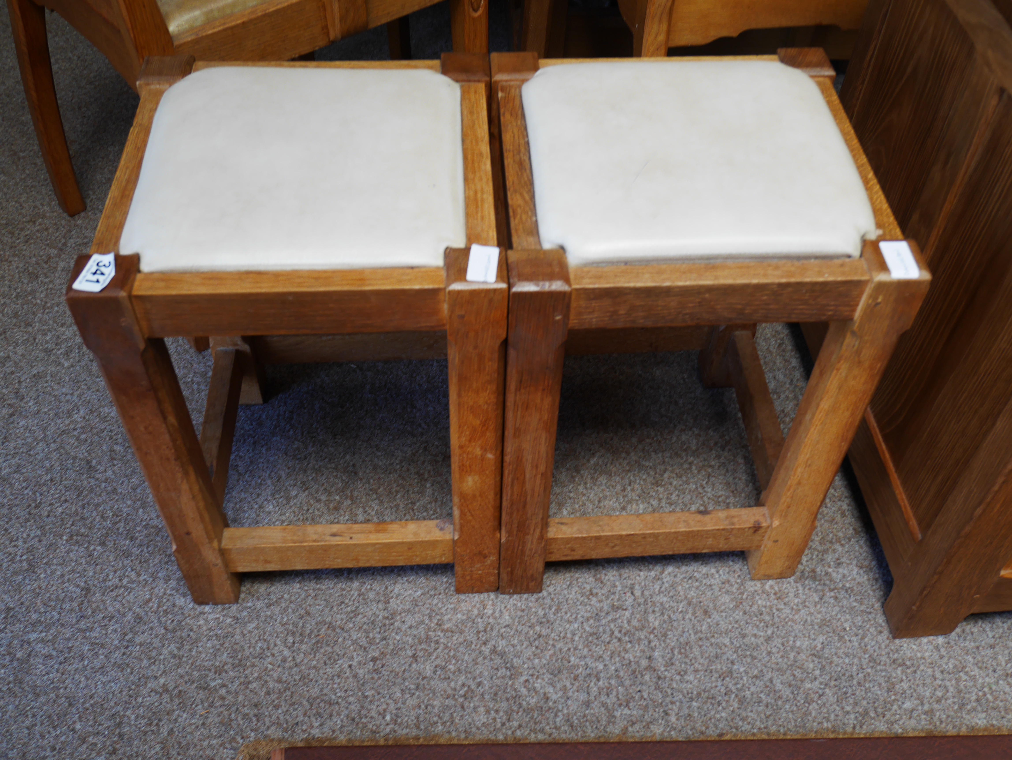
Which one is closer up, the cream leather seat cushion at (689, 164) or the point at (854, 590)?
the cream leather seat cushion at (689, 164)
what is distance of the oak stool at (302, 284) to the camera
1.33 m
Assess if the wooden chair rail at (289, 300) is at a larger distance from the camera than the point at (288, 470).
no
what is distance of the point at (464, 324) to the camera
1.36 m
